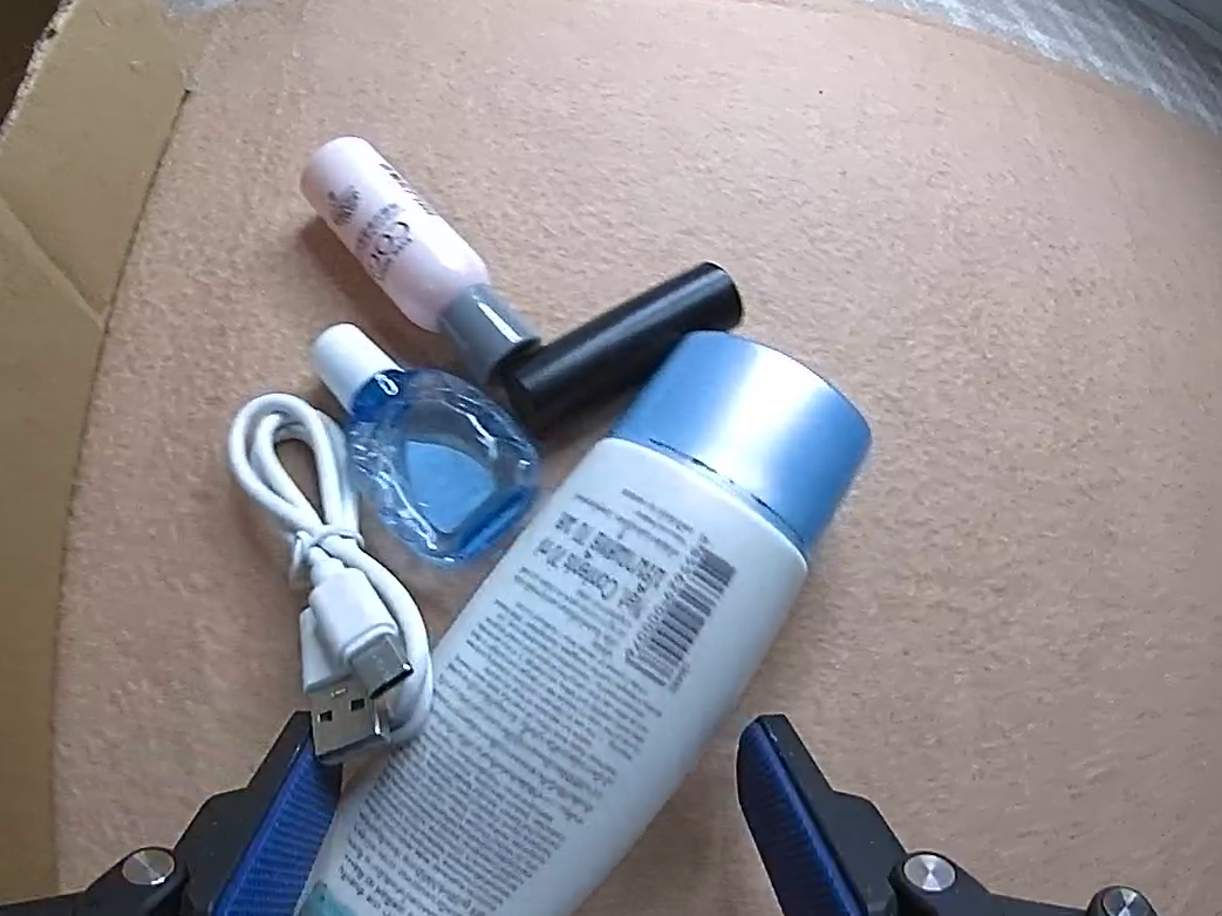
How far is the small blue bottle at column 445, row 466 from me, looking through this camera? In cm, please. Roughly 13.6 cm
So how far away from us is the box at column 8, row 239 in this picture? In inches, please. Roughly 4.1 in
